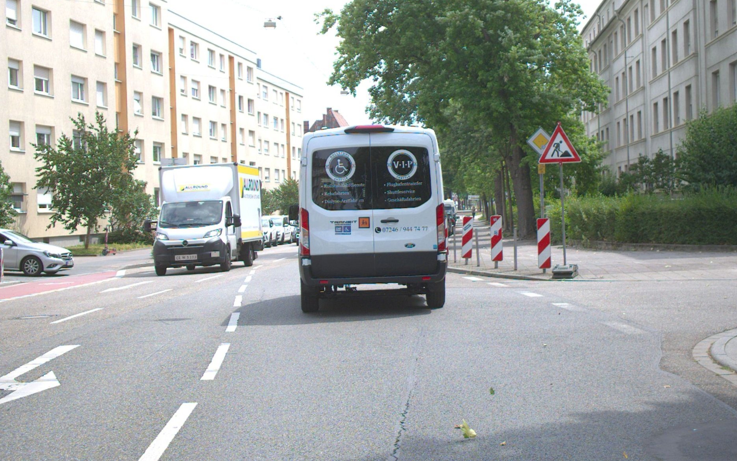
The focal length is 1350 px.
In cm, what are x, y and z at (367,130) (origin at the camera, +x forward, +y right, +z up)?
(1742, -1, 127)

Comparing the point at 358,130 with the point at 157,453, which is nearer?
the point at 157,453

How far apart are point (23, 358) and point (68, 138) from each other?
52.9 meters

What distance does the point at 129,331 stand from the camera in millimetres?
16678

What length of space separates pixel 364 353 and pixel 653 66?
68.3 meters

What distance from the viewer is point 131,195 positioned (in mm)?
60622

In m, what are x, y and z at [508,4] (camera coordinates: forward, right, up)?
(51.73, 5.36, 8.57)

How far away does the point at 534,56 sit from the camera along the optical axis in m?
51.7

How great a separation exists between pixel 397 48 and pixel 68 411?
4520 cm

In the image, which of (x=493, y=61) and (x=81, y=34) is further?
(x=81, y=34)

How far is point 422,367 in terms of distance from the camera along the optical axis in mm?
12314

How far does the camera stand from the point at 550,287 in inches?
903

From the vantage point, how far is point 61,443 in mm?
8686

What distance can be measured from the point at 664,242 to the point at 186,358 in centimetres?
2511

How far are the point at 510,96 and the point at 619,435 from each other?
4427 cm

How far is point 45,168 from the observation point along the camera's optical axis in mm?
62231

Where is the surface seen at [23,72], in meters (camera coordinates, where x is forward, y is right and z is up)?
(60.23, -15.38, 7.02)

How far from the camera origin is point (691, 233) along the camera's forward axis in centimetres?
3500

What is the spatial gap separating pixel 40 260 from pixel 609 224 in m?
17.1

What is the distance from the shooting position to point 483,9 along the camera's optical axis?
5154cm

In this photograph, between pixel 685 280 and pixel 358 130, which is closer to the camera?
pixel 358 130

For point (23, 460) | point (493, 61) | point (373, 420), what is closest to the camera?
point (23, 460)

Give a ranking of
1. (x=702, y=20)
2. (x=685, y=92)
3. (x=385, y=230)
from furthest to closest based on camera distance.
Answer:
(x=685, y=92) → (x=702, y=20) → (x=385, y=230)
